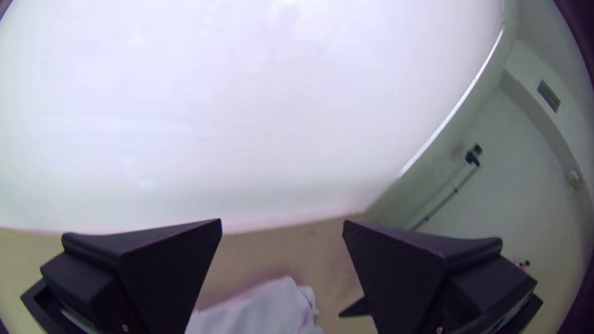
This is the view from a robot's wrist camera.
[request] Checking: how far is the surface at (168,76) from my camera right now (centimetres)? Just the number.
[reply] 21.1
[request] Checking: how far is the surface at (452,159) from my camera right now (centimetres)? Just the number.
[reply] 120.2
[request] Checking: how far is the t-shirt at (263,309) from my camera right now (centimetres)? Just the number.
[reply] 37.0
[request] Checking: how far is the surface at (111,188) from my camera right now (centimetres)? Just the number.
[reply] 27.1
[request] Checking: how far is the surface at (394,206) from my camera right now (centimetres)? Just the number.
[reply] 156.1
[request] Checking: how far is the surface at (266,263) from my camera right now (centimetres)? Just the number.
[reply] 47.7
